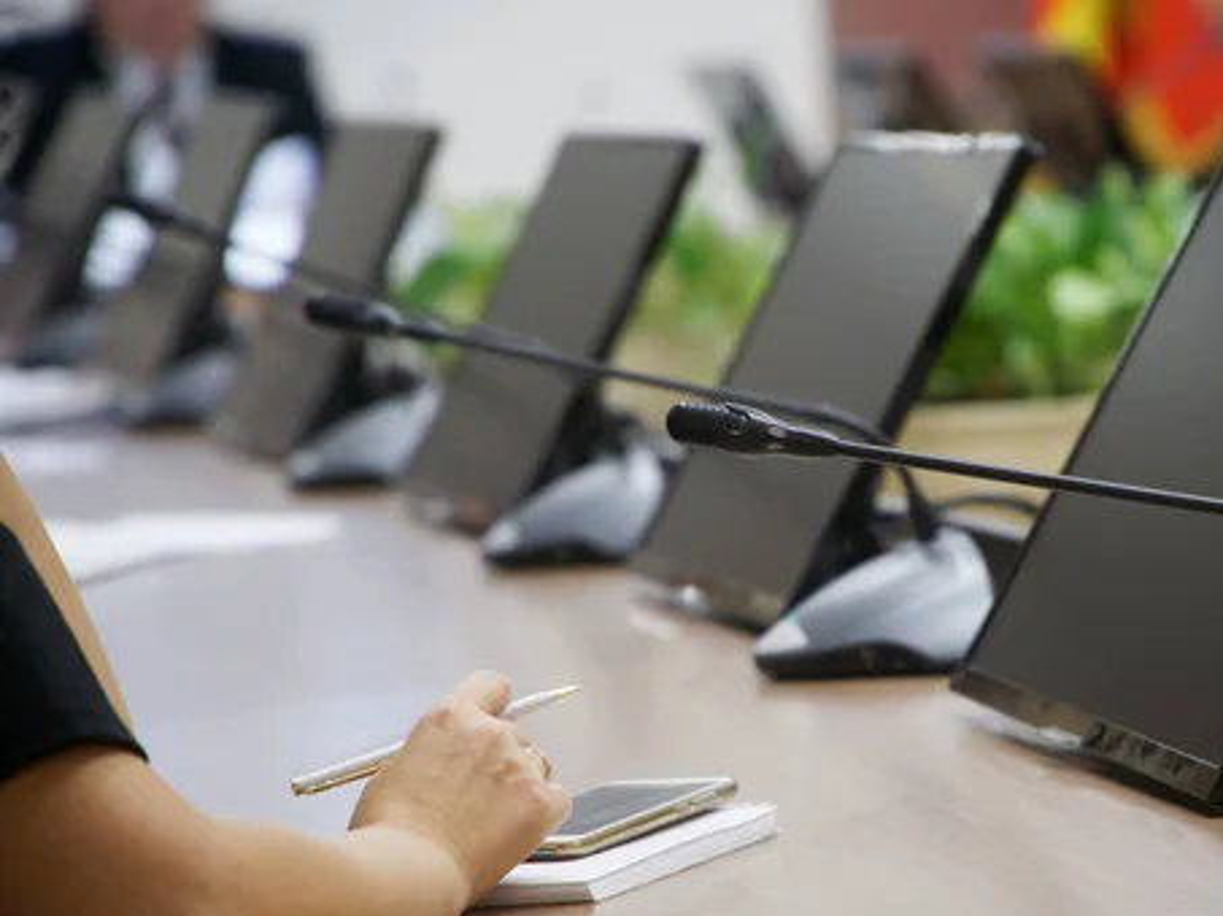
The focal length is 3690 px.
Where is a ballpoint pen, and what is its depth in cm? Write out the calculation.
Location: (392, 749)
Endpoints: (292, 790), (579, 687)
Size in the image = √((579 - 292)² + (790 - 687)²) = 305 px
True size ≈ 13.1 cm
Distance from the camera = focal length · true size / size in the image = 3690 · 13.1 / 305 = 158.5 cm
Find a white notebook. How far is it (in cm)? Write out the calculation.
Location: (635, 860)
Endpoints: (479, 906), (776, 817)
Size in the image = √((776 - 479)² + (906 - 817)²) = 310 px
True size ≈ 13.2 cm
Distance from the camera = focal length · true size / size in the image = 3690 · 13.2 / 310 = 157.1 cm
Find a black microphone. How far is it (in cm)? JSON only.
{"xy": [827, 444], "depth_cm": 164.2}
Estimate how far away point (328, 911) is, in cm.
143.4
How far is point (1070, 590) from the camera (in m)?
1.77
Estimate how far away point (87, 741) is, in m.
1.36
